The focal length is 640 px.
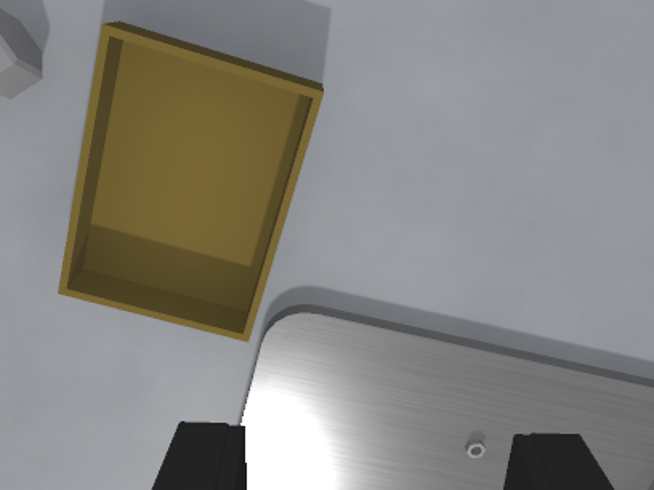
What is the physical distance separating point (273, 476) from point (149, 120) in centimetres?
21.7

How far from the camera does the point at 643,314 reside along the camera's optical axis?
0.346 metres

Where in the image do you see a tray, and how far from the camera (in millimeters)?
(183, 180), 307 millimeters

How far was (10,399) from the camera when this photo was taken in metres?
0.353

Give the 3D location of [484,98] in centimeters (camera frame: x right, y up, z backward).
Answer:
(7.3, 6.8, -30.2)

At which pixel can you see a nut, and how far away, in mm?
(475, 444), 364 mm

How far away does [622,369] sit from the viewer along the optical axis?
1.177ft

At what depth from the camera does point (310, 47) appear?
290 mm

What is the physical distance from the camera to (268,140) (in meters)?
0.302

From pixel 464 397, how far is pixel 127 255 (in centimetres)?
19.9

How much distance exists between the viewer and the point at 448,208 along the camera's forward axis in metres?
0.321

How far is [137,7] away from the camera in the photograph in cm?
28.1

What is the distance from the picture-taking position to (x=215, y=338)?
343 mm

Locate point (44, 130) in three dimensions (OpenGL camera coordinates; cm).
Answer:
(-13.4, 5.4, -29.9)
